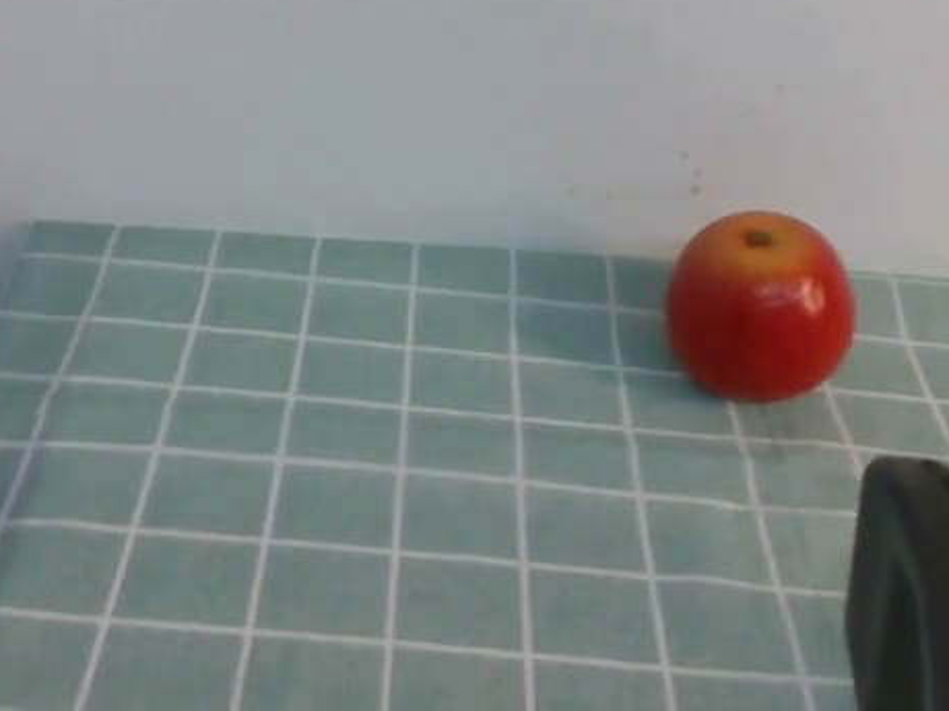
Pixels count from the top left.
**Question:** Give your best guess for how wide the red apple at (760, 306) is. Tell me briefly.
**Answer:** The true width of the red apple at (760, 306) is 0.076 meters.

